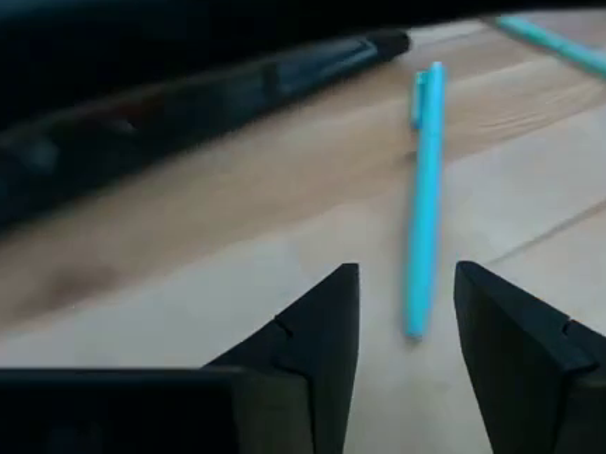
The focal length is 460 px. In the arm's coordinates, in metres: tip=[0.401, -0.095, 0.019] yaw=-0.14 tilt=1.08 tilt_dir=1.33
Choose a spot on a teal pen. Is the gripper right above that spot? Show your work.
Teal pen: at (424, 195)
Where the gripper would land: (386, 338)
Error right in the picture ~ 0.015 m
Error up in the picture ~ 0.055 m
Picture right, in the arm's axes = (cos(yaw), sin(yaw)) = (cos(-0.14), sin(-0.14)) = (0.990, -0.140)
Picture up, in the arm's axes = (-sin(yaw), cos(yaw)) = (0.140, 0.990)
Move = error right * picture right + error up * picture up = 0.015 * (0.990, -0.140) + 0.055 * (0.140, 0.990) = (0.023, 0.052) m
Target = tip + move = (0.401, -0.095) + (0.023, 0.052) = (0.424, -0.043) m
Distance to move = sqrt(0.023**2 + 0.052**2) = 0.057 m
Lined up (within 0.02 m)? 0.057 >= 0.02, so no
